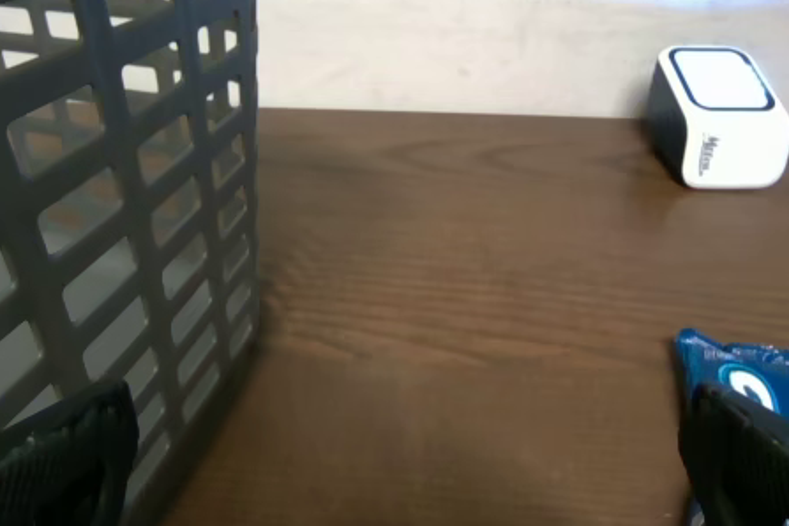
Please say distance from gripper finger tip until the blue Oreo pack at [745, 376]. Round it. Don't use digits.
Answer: twenty-five centimetres
